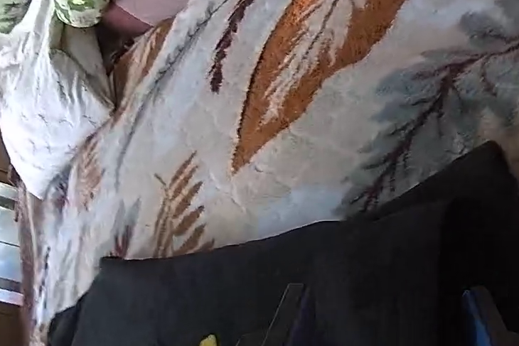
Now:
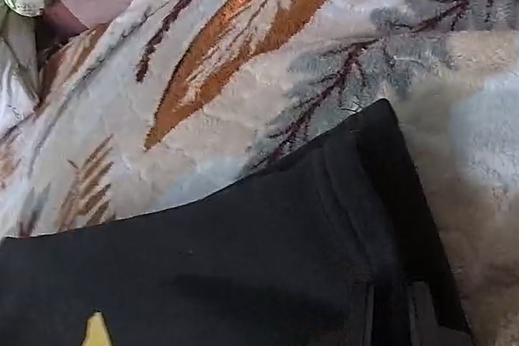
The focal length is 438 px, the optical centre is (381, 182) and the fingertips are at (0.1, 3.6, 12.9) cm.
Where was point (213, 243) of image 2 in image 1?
[321, 288]
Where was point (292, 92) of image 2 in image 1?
[383, 114]
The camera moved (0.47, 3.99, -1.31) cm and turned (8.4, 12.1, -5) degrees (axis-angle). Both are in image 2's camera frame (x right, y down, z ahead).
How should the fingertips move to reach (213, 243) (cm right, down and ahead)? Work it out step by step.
Match in image 1: (321, 288)
Lens distortion: noticeable, but triangulation still works here
Without the rotation = (321, 288) rotated by (-8.4, -12.1, 5) degrees = (204, 357)
Parallax in y = 357 − 243 = 114 px
Pixels from centre = 357 − 182 = 175 px
Depth = (focal length × move down − pixels from centre × move ahead) ÷ parallax = (438 × 3.99 − 175 × (-1.31)) ÷ 114 = (1747.62 − (-229.25)) ÷ 114 = 1976.87 ÷ 114 = 17.3 cm
Right of the camera ≈ -7.1 cm
Down from the camera ≈ 2.6 cm
From the fingertips = (right, down, depth) − fingertips = (-7.1, 2.6, 17.3) − (0.1, 3.6, 12.9) = (-7.2, -1.0, 4.4) cm
If I closed now, would that point be between the fingertips? no
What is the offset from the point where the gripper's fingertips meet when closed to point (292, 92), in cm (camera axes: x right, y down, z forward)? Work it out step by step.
Match in image 1: (383, 114)
Lens distortion: small
Without the rotation = (383, 114) rotated by (-8.4, -12.1, 5) degrees = (293, 175)
Parallax in y = 175 − 92 = 83 px
Pixels from centre = 175 − 182 = -7 px
Depth = (focal length × move down − pixels from centre × move ahead) ÷ parallax = (438 × 3.99 − (-7) × (-1.31)) ÷ 83 = (1747.62 − 9.17) ÷ 83 = 1738.45 ÷ 83 = 20.9 cm
Right of the camera ≈ -4.4 cm
Down from the camera ≈ -4.5 cm
From the fingertips = (right, down, depth) − fingertips = (-4.4, -4.5, 20.9) − (0.1, 3.6, 12.9) = (-4.5, -8.1, 8.0) cm
If I closed now, would that point be between the fingertips? no
